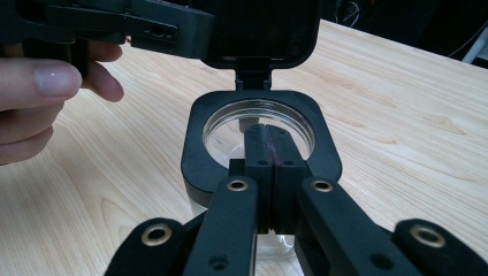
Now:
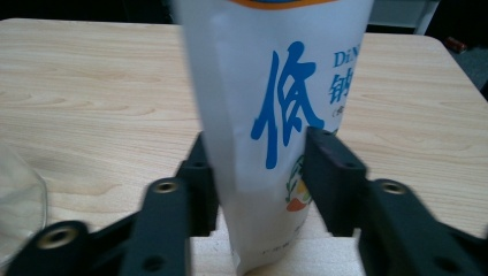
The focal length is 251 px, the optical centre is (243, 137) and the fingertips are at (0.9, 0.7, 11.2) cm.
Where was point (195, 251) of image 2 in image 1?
out of view
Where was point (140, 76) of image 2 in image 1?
[371, 93]
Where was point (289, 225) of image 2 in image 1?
out of view
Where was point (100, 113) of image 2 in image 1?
[334, 121]
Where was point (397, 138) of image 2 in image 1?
out of view
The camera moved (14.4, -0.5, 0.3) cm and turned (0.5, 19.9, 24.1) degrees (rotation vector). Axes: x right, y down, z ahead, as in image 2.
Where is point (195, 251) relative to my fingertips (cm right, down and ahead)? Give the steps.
Same point in image 1: out of view, so can't triangulate
Estimated depth ≈ 16.1 cm
Right of the camera = (x - centre x) × depth / focal length = (195 - 243) × 16.1 / 251 = -3.1 cm
Down from the camera = (y - centre y) × depth / focal length = (251 - 137) × 16.1 / 251 = 7.3 cm
Offset = (right, down, depth) - fingertips = (-3.1, 7.3, 16.1) - (0.9, 0.7, 11.2) = (-4.0, 6.6, 4.9) cm
Would closing now pinch that exact spot? no
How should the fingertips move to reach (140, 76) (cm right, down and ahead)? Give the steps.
Same point in image 1: (371, 93)
Lens distortion: small
With the camera's turn undone = (371, 93) rotated by (-0.5, -19.9, -24.1) degrees = (251, 72)
Parallax in x = 251 - 140 = 111 px
Pixels from centre = 251 - 243 = 8 px
Depth = (focal length × move right - pixels from centre × move ahead) / parallax = (251 × 14.4 - 8 × 0.3) / 111 = (3614.4 - 2.4) / 111 = 3612 / 111 = 32.5 cm
Right of the camera = (x - centre x) × depth / focal length = (140 - 243) × 32.5 / 251 = -13.3 cm
Down from the camera = (y - centre y) × depth / focal length = (76 - 137) × 32.5 / 251 = -7.9 cm
Offset = (right, down, depth) - fingertips = (-13.3, -7.9, 32.5) - (0.9, 0.7, 11.2) = (-14.2, -8.6, 21.3) cm
Would closing now pinch that exact spot? no
